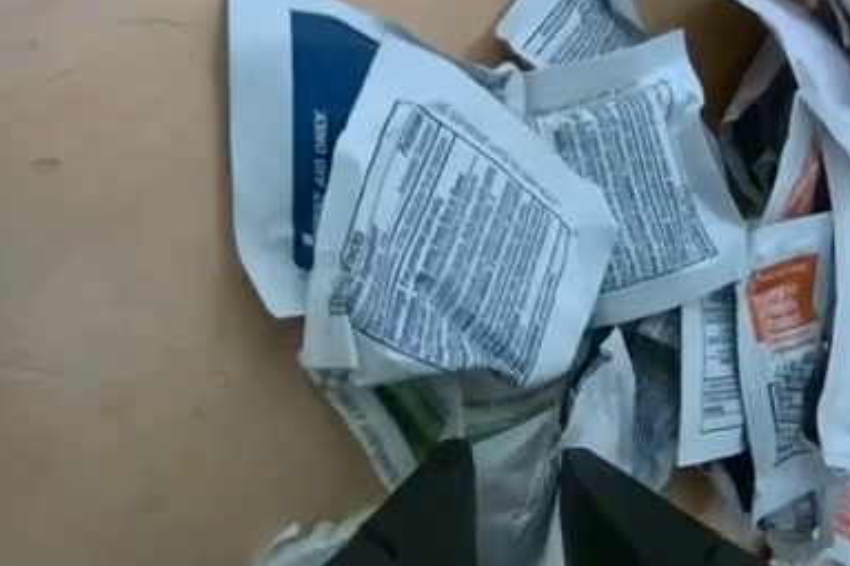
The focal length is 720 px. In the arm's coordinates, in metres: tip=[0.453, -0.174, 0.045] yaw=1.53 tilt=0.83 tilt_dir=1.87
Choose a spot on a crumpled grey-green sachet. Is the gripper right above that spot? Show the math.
Crumpled grey-green sachet: at (511, 478)
Going straight down, the gripper lands at: (520, 474)
Gap right in the image ≈ -0.001 m
Gap up in the image ≈ -0.001 m
Image right, in the arm's axes = (cos(yaw), sin(yaw)) = (cos(1.53), sin(1.53)) = (0.041, 0.999)
Image up, in the arm's axes = (-sin(yaw), cos(yaw)) = (-0.999, 0.041)
Move = gap right × image right + gap up × image up = -0.001 × (0.041, 0.999) + (-0.001) × (-0.999, 0.041) = (0.001, -0.001) m
Goal = tip + move = (0.453, -0.174) + (0.001, -0.001) = (0.454, -0.175) m
Length of the move = √(0.001² + (-0.001)²) = 0.001 m
Lined up (within 0.02 m)? 0.001 < 0.02, so yes
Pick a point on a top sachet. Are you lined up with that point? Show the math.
Top sachet: at (456, 245)
Going straight down, the gripper lands at: (520, 474)
Gap right in the image ≈ -0.012 m
Gap up in the image ≈ 0.035 m
Image right, in the arm's axes = (cos(yaw), sin(yaw)) = (cos(1.53), sin(1.53)) = (0.041, 0.999)
Image up, in the arm's axes = (-sin(yaw), cos(yaw)) = (-0.999, 0.041)
Move = gap right × image right + gap up × image up = -0.012 × (0.041, 0.999) + 0.035 × (-0.999, 0.041) = (-0.035, -0.011) m
Goal = tip + move = (0.453, -0.174) + (-0.035, -0.011) = (0.418, -0.185) m
Length of the move = √((-0.035)² + (-0.011)²) = 0.037 m
Lined up (within 0.02 m)? 0.037 ≥ 0.02, so no
